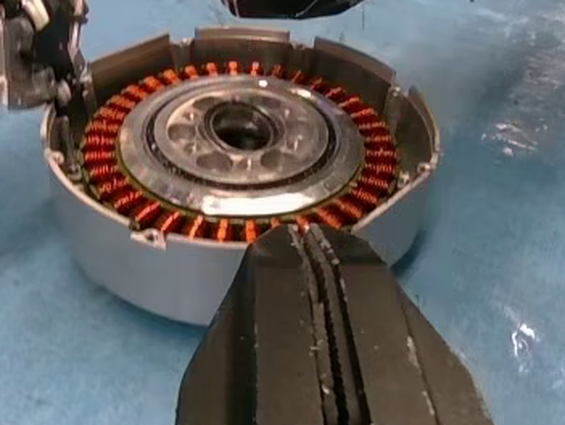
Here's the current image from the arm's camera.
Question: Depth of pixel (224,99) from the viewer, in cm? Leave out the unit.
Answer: 16.8

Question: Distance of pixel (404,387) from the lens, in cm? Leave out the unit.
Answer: 6.6

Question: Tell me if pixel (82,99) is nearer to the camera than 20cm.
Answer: yes

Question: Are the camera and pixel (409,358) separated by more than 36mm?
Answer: yes

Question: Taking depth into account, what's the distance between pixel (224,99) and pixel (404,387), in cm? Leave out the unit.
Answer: 11.6

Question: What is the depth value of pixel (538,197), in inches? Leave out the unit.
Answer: 7.6

